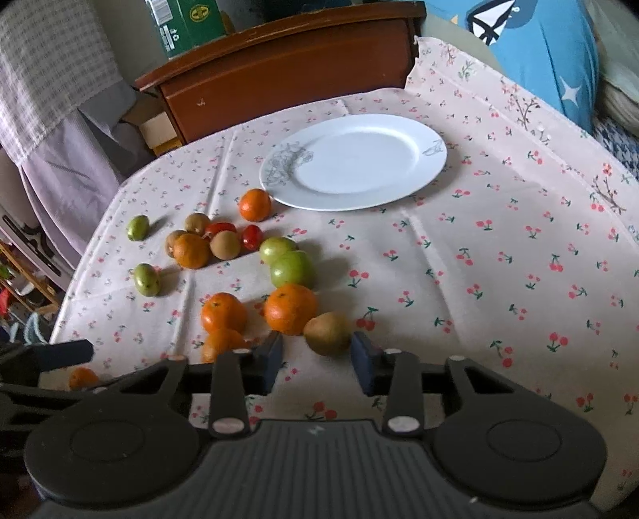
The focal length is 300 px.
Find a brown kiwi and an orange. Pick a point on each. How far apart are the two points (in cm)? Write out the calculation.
Brown kiwi: at (328, 333), depth ≈ 16.1 cm
Orange: at (291, 308), depth ≈ 17.7 cm
Gap across the image ≈ 2.5 cm
Depth gap = 17.7 - 16.1 = 1.6 cm
Distance = sqrt(gap across the image^2 + depth gap^2) = sqrt(2.5^2 + 1.6^2) = 3.0 cm
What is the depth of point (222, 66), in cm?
38.2
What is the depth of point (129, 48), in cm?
57.6
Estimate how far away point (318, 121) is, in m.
0.40
